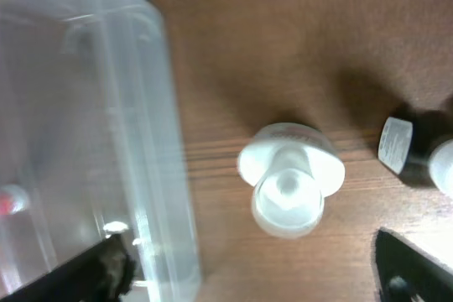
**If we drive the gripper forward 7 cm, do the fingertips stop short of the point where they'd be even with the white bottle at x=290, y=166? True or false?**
False.

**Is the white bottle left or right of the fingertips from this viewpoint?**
Right.

